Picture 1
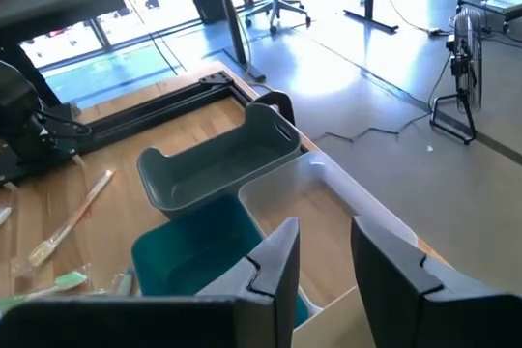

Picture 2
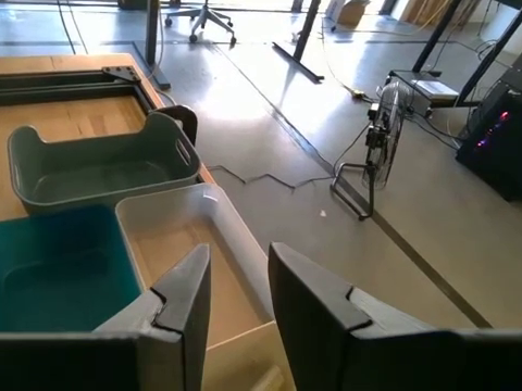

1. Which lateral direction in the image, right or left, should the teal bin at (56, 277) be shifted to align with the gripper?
right
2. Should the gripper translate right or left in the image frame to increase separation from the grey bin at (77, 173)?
right
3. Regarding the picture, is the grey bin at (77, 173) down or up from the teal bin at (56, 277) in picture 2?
up
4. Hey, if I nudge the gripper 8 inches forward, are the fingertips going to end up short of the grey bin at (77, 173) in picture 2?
Yep.
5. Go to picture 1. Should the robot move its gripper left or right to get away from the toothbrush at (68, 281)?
right
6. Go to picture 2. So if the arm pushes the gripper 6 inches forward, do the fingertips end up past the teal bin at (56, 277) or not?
Nope.
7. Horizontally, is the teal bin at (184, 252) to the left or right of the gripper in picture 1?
left
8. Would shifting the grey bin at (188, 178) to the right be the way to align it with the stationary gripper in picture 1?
Yep.
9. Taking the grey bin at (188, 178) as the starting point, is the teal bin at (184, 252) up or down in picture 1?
down
